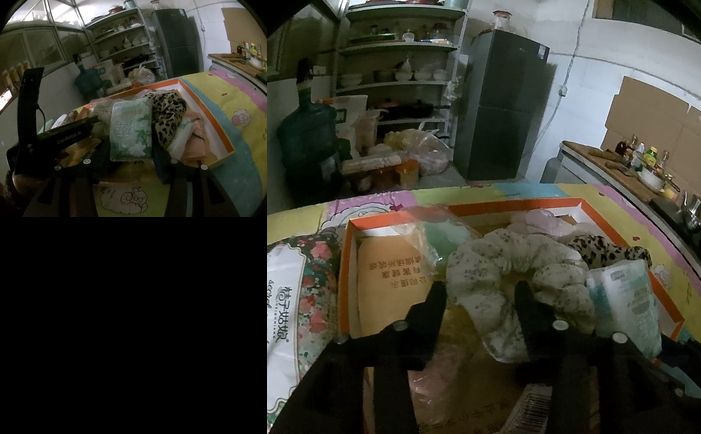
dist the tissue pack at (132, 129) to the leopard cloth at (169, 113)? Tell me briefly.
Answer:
Approximately 50 millimeters.
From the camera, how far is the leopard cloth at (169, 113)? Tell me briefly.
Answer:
I'd estimate 123 millimeters.
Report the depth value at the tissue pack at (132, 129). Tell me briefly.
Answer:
It's 110 millimeters away.
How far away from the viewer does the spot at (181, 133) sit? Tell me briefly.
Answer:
Close to 111 millimeters.
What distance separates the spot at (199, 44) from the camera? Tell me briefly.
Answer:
1353 millimeters.
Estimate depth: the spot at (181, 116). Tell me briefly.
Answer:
Its depth is about 127 millimeters.
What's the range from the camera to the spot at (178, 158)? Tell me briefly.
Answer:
About 99 millimeters from the camera.
